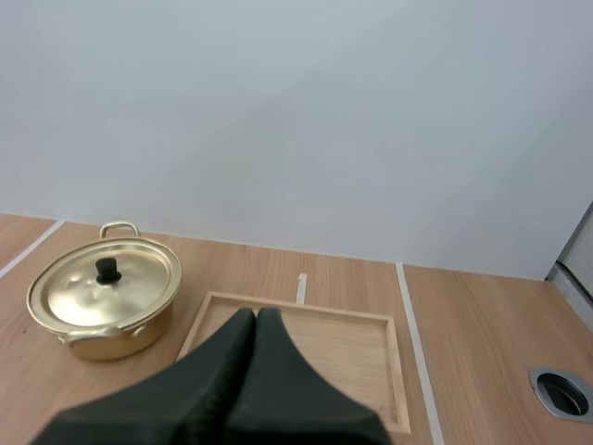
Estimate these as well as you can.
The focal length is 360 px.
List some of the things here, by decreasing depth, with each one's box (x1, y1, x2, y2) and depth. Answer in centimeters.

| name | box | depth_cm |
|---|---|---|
| wooden tray | [178, 293, 410, 443] | 45.3 |
| gold pot with lid | [27, 222, 182, 360] | 41.0 |

